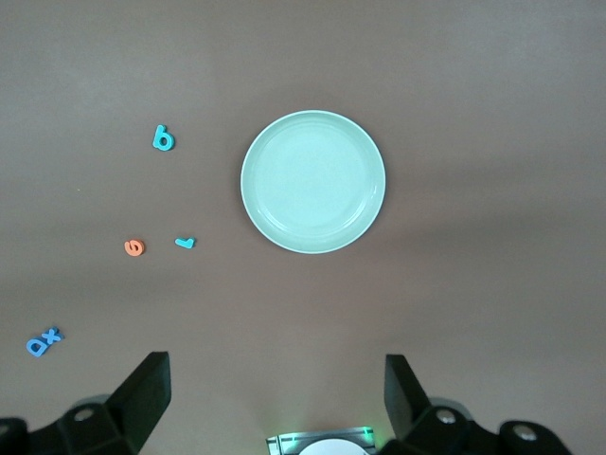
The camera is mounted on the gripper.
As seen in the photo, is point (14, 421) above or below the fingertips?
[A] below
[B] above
[A] below
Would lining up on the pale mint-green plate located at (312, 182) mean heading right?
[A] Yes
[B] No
[A] Yes
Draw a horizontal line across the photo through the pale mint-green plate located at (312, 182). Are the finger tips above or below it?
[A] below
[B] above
[A] below
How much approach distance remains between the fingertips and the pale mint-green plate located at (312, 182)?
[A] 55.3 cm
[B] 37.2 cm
[B] 37.2 cm
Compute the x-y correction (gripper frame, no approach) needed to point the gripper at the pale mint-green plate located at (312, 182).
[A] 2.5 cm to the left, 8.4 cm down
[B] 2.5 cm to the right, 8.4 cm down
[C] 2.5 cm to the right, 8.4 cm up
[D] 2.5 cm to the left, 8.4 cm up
[C] 2.5 cm to the right, 8.4 cm up
